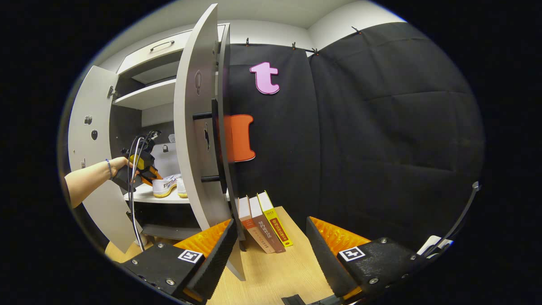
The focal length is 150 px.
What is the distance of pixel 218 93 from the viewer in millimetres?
346

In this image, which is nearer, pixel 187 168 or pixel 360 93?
pixel 187 168

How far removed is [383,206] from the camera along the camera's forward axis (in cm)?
54.9

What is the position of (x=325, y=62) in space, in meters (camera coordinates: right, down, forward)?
(0.404, -0.758, 0.813)

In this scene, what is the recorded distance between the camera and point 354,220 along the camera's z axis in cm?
71.3

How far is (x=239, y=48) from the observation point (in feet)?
2.449

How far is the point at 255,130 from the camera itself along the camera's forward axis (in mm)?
819

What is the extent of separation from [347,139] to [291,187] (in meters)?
0.492

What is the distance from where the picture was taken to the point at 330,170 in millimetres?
908

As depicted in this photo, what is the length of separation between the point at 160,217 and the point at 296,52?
4.953 ft

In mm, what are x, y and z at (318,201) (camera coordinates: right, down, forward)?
(349, 410, 965)

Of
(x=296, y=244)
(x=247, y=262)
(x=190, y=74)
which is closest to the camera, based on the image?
(x=190, y=74)

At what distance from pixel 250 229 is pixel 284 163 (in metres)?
0.535

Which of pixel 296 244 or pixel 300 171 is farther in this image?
pixel 300 171

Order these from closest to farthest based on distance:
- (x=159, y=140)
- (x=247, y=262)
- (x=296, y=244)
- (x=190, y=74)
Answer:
(x=190, y=74) → (x=247, y=262) → (x=296, y=244) → (x=159, y=140)

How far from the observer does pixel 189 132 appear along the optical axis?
0.150 meters

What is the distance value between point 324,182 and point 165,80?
124.7cm

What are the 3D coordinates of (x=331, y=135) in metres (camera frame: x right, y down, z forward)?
(0.400, -0.130, 0.883)

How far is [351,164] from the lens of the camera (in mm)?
755

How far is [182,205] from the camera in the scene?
2.082ft

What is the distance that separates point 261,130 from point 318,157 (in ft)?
1.418

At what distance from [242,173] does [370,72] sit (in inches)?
39.83

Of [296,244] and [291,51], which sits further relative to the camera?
[291,51]
